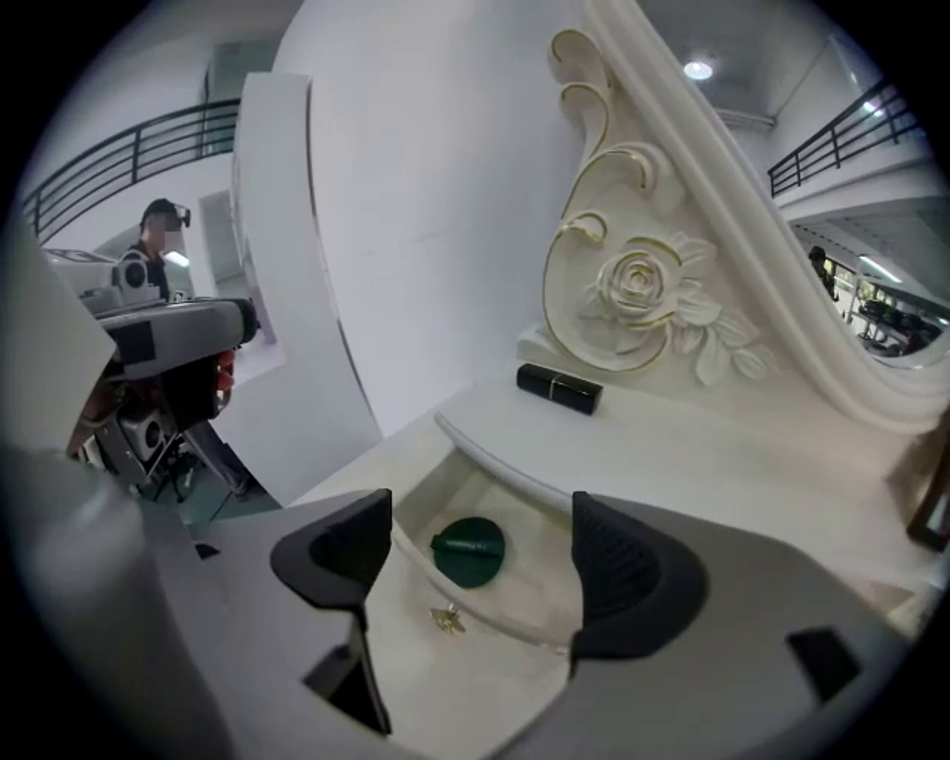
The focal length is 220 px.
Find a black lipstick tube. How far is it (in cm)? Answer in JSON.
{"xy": [561, 388], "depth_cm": 17.7}
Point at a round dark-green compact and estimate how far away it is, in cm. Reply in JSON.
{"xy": [469, 548], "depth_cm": 15.0}
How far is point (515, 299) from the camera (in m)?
0.283
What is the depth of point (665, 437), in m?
0.138
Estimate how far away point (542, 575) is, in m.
0.137
